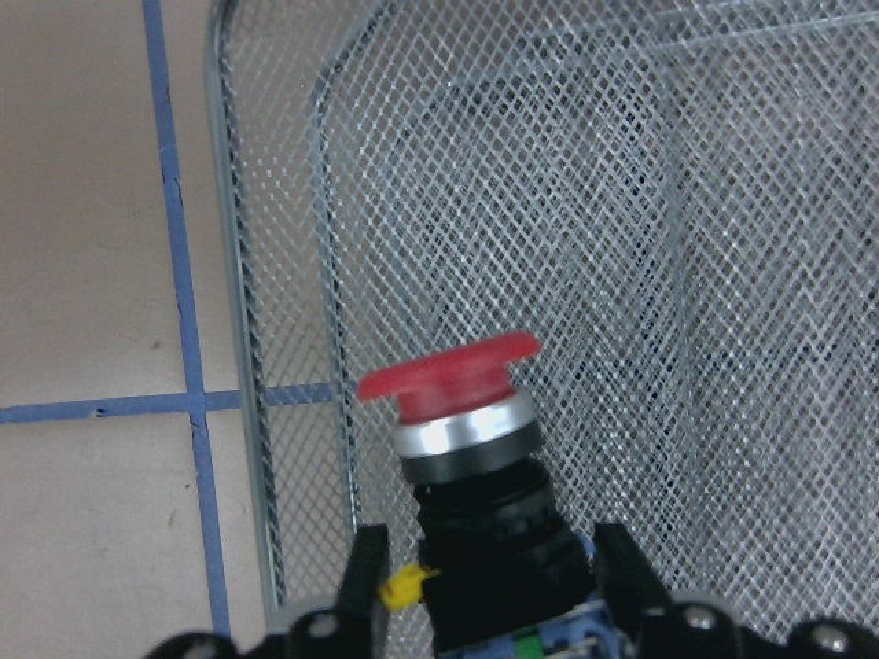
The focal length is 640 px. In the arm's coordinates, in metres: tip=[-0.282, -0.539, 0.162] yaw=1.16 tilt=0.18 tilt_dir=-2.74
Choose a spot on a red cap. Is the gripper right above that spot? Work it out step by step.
Red cap: pixel (464, 378)
Where the gripper would land: (493, 539)
Error right in the image ≈ -0.007 m
Error up in the image ≈ 0.044 m
Image right, in the arm's axes = (cos(yaw), sin(yaw)) = (cos(1.16), sin(1.16)) = (0.399, 0.917)
Image up, in the arm's axes = (-sin(yaw), cos(yaw)) = (-0.917, 0.399)
Move = error right · image right + error up · image up = -0.007 · (0.399, 0.917) + 0.044 · (-0.917, 0.399) = (-0.043, 0.011) m
New position = tip + move = (-0.282, -0.539) + (-0.043, 0.011) = (-0.325, -0.528) m
Length of the move = √((-0.043)² + 0.011²) = 0.044 m
Lined up (within 0.02 m)? 0.044 ≥ 0.02, so no
